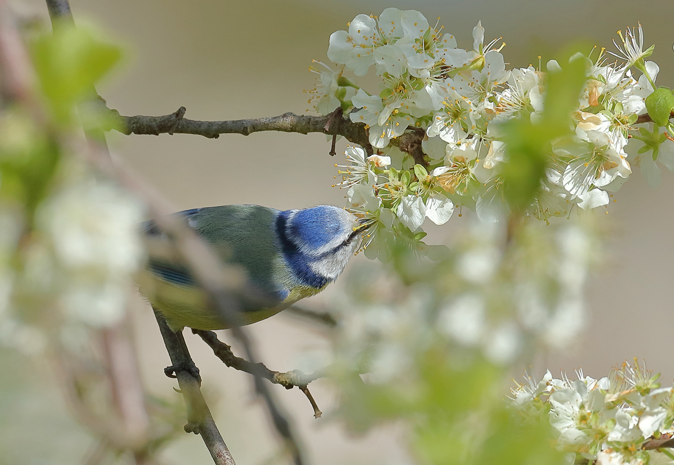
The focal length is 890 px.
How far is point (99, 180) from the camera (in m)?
0.158
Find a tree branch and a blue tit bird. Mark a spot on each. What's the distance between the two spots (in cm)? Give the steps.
Tree branch: pixel (244, 127), depth: about 29.8 cm
Blue tit bird: pixel (260, 253), depth: about 35.1 cm
Difference across the image: about 4.4 cm
Depth difference = 35.1 - 29.8 = 5.3 cm
Total distance = sqrt(difference across the image^2 + depth difference^2) = sqrt(4.4^2 + 5.3^2) = 6.9 cm
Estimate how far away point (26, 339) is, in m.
0.156
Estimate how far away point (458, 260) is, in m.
0.167
